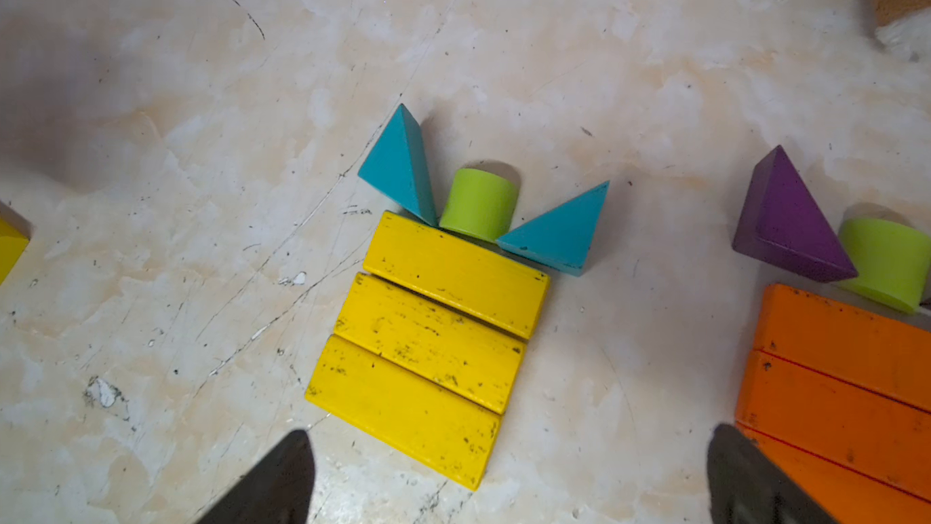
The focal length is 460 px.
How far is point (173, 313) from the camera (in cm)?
25.0
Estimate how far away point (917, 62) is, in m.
0.227
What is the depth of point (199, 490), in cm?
22.5
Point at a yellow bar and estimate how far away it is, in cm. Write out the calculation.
Position in the image: (447, 348)
Opposite edges: (346, 302), (515, 379)
Span in pixels = sqrt((515 - 346)**2 + (379 - 302)**2) = 186 px
Physical span ~ 8.8 cm
Distance from the camera = focal length * physical span / span in pixels = 460 * 8.8 / 186 = 21.8 cm
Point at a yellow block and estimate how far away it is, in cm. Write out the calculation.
Position in the image: (416, 416)
Opposite edges: (315, 368), (489, 454)
Span in pixels = sqrt((489 - 315)**2 + (454 - 368)**2) = 194 px
Physical span ~ 8.9 cm
Distance from the camera = focal length * physical span / span in pixels = 460 * 8.9 / 194 = 21.1 cm
